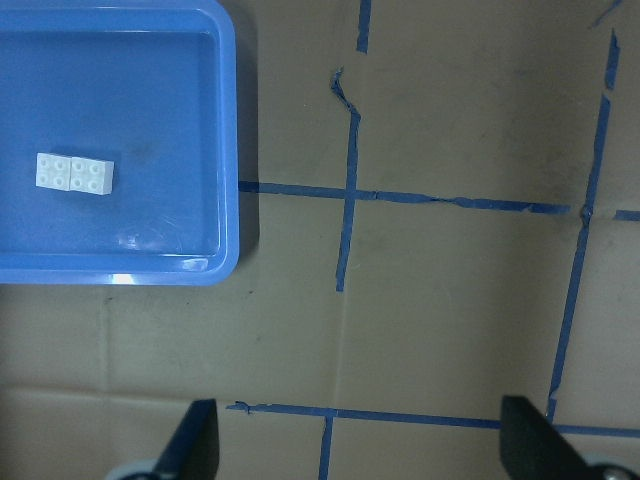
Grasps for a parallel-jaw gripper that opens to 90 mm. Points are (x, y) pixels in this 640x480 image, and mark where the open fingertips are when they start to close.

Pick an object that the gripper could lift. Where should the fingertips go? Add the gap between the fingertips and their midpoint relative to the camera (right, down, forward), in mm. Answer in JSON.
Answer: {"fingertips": [[78, 200], [79, 145]], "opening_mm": 54, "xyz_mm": [-238, -66, 456]}

